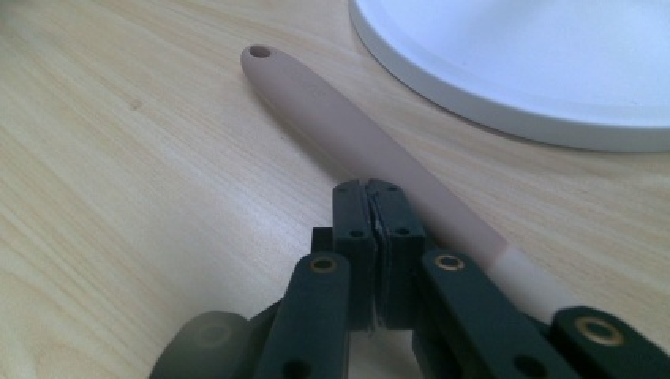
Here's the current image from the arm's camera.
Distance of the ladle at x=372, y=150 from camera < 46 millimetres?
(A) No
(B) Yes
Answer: A
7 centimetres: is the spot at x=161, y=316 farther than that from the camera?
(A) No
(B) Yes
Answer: B
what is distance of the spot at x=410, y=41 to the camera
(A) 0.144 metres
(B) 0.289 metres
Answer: A
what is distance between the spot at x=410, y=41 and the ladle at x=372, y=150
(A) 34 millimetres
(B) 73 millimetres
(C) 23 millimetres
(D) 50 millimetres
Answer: B
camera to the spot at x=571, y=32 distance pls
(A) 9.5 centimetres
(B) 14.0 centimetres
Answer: B
